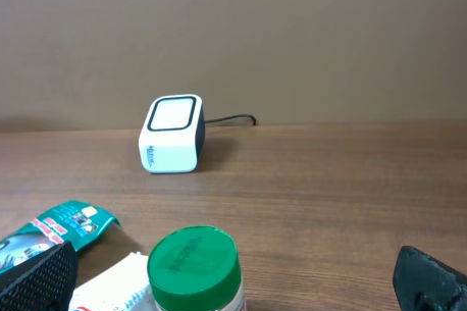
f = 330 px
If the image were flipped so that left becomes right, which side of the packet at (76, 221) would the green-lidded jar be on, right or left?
left

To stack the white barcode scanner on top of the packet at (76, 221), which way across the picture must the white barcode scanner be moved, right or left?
left

